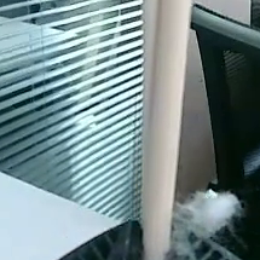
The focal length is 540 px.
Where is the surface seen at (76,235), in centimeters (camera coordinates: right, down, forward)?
(-5.0, 9.9, 51.4)

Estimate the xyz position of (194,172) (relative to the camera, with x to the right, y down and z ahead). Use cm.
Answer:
(14.6, 9.6, 123.0)

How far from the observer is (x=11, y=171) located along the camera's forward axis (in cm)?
96.5

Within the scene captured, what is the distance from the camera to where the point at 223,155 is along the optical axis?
0.666 metres

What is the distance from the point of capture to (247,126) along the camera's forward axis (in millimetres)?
658

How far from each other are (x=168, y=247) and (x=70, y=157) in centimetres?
95.5

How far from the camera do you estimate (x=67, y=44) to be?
1004mm

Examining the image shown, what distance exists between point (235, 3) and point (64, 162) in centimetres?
54.4

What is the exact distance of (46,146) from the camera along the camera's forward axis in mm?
1020

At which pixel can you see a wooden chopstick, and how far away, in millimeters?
[172,40], 114 millimeters

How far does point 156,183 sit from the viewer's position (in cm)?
12.4

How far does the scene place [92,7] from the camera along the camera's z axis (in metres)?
1.030

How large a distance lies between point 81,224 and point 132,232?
411 millimetres

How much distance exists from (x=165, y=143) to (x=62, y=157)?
0.947 metres

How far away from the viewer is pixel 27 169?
0.993 m
